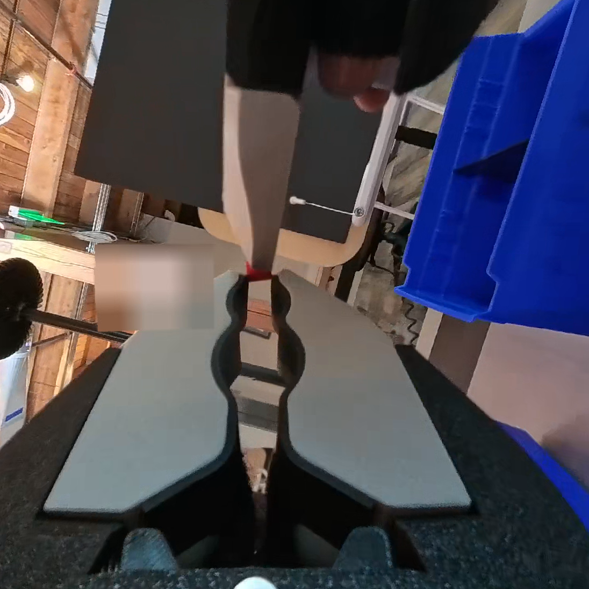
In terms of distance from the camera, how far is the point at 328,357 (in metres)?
0.092

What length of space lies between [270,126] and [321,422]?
0.199ft

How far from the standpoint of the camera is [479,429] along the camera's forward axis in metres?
0.078

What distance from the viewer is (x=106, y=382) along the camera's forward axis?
8.3cm

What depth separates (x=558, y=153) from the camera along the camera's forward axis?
0.295 metres

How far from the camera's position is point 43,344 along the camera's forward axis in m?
4.605

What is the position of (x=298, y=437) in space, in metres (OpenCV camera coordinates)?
(0.000, 0.025, 0.074)

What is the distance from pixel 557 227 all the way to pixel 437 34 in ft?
0.852

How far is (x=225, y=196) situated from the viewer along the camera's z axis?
0.114m

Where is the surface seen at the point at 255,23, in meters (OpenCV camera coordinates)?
(-0.008, -0.048, 0.078)

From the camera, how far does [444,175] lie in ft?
1.616

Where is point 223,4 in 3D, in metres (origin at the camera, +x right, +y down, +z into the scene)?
(-0.102, -0.398, 0.597)

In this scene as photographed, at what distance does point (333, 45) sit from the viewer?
0.287 ft

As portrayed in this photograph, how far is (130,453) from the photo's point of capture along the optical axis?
0.069 meters
